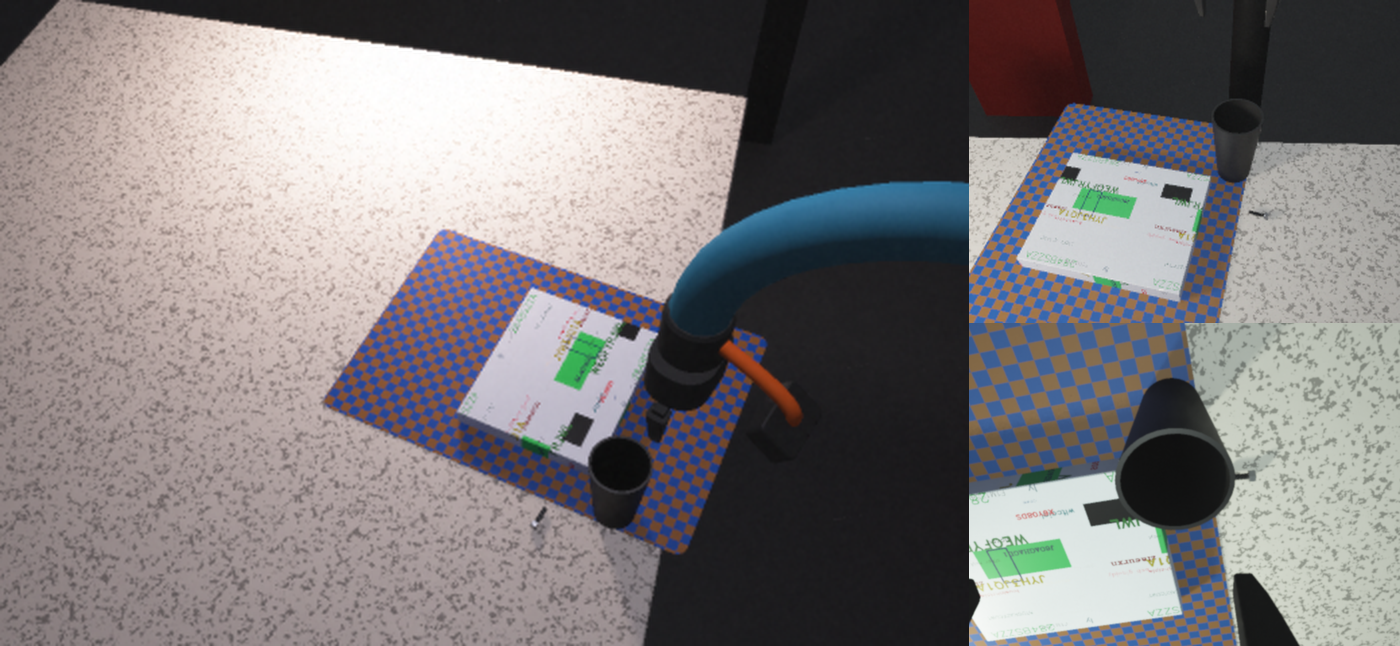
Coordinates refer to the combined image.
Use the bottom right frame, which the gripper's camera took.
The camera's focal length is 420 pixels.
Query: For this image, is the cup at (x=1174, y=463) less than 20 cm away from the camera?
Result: Nope.
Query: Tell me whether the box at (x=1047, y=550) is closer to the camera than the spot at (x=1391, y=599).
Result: Yep.
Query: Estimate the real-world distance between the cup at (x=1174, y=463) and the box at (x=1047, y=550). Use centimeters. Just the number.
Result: 15.3
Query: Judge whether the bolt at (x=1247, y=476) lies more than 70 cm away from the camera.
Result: Nope.
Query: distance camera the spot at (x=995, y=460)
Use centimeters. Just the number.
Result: 34.6
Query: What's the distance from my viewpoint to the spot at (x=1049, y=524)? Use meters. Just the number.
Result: 0.356
